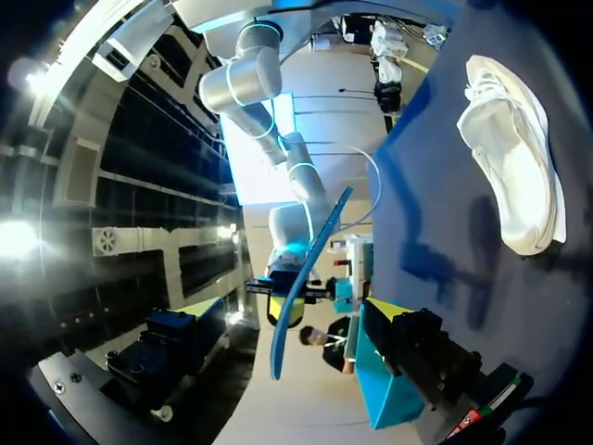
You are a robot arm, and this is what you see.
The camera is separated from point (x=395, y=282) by 2.2 ft.
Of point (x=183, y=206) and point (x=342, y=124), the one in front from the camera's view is point (x=342, y=124).
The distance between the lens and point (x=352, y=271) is 5.8 ft.
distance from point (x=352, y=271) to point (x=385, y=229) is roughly 3.6 ft
